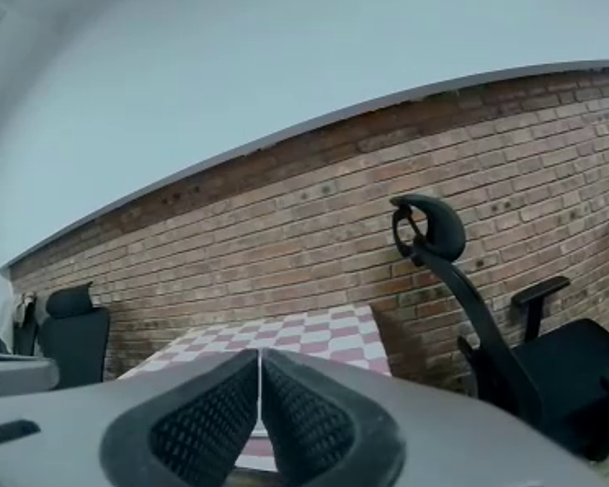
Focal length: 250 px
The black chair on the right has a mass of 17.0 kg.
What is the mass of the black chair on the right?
The black chair on the right has a mass of 17.0 kg.
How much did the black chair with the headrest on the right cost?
The photo can't tell me what that chair cost.
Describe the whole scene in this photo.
A gripper with two dark, textured fingers points toward a surface covered in a pink and white checked pattern. Behind it is a brick wall beneath a plain pale upper area, with black office chairs on the left and right. The view is tilted and curved, as if through a wide-angle lens.
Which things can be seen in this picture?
Gripper fingers, checked table, black office chairs, brick wall
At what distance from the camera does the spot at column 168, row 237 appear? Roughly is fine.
1041 mm
